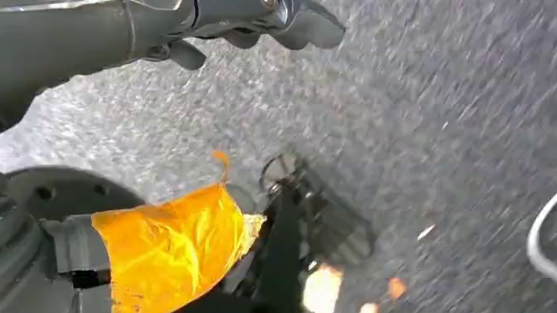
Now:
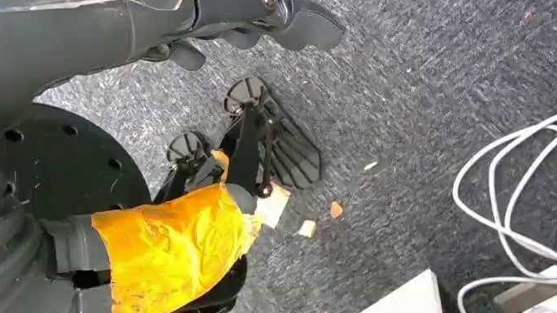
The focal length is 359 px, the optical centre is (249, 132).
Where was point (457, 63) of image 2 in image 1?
[495, 110]
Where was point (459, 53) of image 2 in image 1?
[494, 100]
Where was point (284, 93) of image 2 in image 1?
[320, 165]
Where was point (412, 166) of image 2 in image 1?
[474, 227]
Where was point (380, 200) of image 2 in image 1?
[446, 271]
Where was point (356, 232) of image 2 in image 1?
out of view
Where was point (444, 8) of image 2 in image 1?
[467, 60]
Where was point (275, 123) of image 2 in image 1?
[314, 197]
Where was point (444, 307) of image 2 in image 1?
out of view
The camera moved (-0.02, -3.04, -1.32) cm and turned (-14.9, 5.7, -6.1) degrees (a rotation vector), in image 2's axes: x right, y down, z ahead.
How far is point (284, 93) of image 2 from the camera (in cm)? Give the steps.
Match in image 1: (320, 165)
Lens distortion: small
Without the rotation = (320, 165) rotated by (14.9, -5.7, 6.1) degrees = (285, 77)
Parallax in y = 77 - 93 = -16 px
Pixels from centre = 77 - 132 = -55 px
Depth = (focal length · move down - pixels from centre · move ahead) / parallax = (359 · (-3.04) - (-55) · (-1.32)) / (-16) = (-1091.36 - 72.6) / (-16) = -1163.96 / (-16) = 72.7 cm
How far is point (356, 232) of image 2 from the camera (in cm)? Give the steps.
Match in image 1: out of view, so can't triangulate
Estimated depth ≈ 70.9 cm
